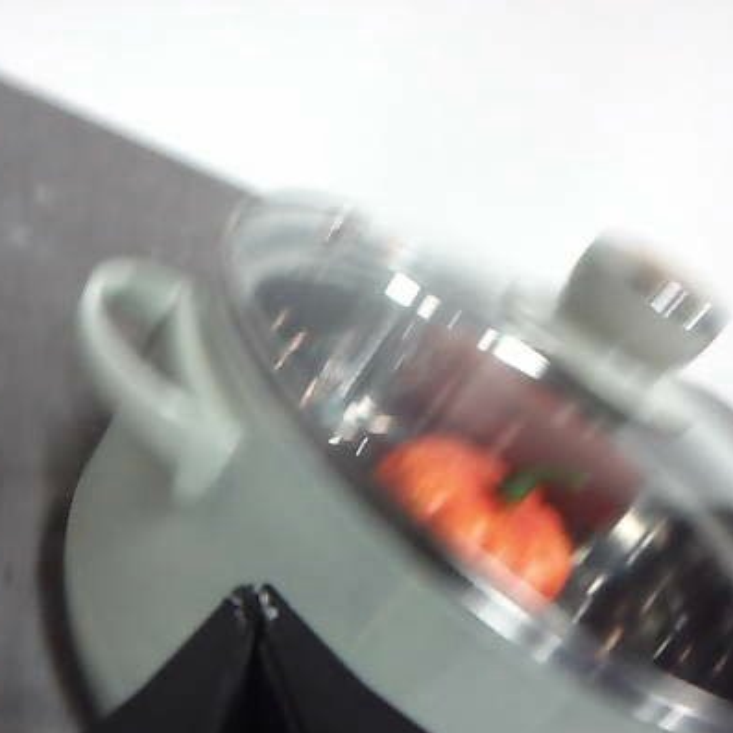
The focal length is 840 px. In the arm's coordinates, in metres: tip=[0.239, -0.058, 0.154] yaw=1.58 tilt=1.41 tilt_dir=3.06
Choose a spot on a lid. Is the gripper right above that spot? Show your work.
Lid: pixel (706, 564)
Going straight down, the gripper lands: below the image
Offset right in the image ≈ 0.206 m
Offset up in the image ≈ 0.151 m
Image right, in the arm's axes = (cos(yaw), sin(yaw)) = (cos(1.58), sin(1.58)) = (-0.009, 1.000)
Image up, in the arm's axes = (-sin(yaw), cos(yaw)) = (-1.000, -0.009)
Move = offset right × image right + offset up × image up = 0.206 × (-0.009, 1.000) + 0.151 × (-1.000, -0.009) = (-0.153, 0.205) m
Goal = tip + move = (0.239, -0.058) + (-0.153, 0.205) = (0.086, 0.147) m
Length of the move = √((-0.153)² + 0.205²) = 0.256 m
Lined up (within 0.02 m)? 0.256 ≥ 0.02, so no
